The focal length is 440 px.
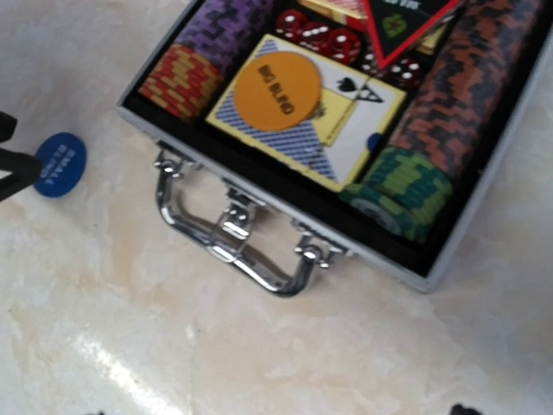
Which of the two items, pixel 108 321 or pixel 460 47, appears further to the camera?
pixel 108 321

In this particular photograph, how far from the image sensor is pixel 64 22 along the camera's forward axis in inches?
13.25

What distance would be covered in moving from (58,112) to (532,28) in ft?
1.042

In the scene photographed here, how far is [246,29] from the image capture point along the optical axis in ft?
0.810

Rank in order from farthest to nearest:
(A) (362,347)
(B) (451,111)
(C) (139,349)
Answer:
(C) (139,349) > (A) (362,347) > (B) (451,111)

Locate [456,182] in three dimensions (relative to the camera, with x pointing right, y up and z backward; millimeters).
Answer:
(86, 12, -196)

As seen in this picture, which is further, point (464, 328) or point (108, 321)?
point (108, 321)

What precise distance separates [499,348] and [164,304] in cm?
18.3

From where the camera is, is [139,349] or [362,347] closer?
[362,347]

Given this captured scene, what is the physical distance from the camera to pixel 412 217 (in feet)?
0.612

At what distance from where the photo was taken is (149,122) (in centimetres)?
24.4

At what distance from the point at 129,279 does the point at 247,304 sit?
0.077m

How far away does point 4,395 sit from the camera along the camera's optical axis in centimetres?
26.0

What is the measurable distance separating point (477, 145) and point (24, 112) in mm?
322

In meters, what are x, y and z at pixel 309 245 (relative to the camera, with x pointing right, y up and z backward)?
(0.018, -0.018, -0.209)

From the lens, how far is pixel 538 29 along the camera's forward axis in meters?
0.203

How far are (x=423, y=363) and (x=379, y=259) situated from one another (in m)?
0.062

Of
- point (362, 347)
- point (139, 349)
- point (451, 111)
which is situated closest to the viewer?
point (451, 111)

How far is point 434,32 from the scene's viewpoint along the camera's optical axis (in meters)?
0.221

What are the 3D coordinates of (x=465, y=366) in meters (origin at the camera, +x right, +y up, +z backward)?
(0.096, -0.079, -0.202)

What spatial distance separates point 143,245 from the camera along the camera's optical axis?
26.2 cm

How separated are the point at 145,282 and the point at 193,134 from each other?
93mm

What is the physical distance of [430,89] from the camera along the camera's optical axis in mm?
201
